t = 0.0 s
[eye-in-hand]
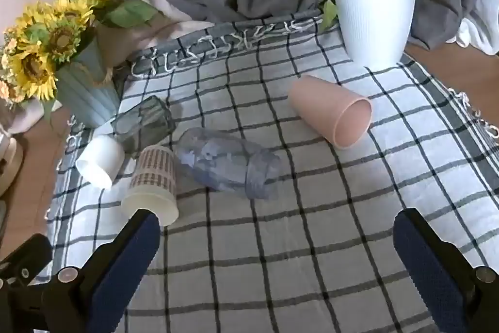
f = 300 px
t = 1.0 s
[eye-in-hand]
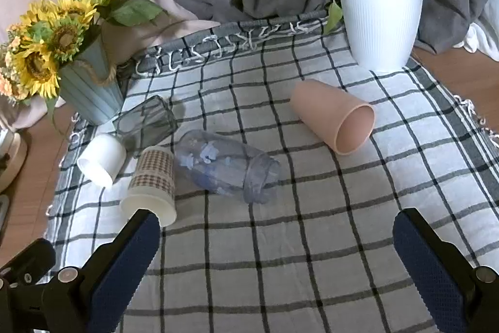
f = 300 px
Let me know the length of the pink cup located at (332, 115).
close to 12.3 centimetres
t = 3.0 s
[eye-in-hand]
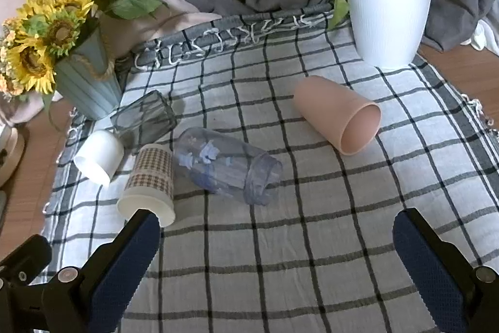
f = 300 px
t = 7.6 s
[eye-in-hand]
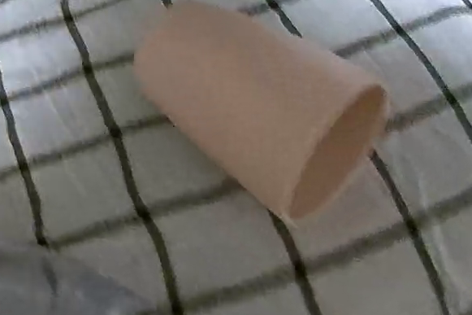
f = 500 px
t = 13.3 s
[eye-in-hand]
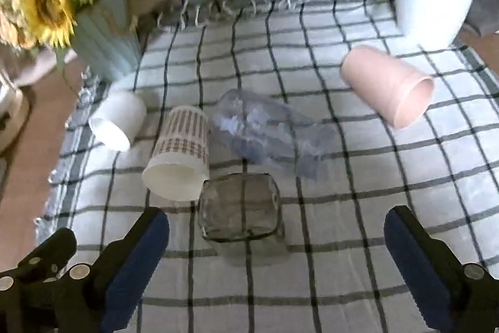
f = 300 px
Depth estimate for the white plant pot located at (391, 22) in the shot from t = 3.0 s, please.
About 40.7 centimetres from the camera.
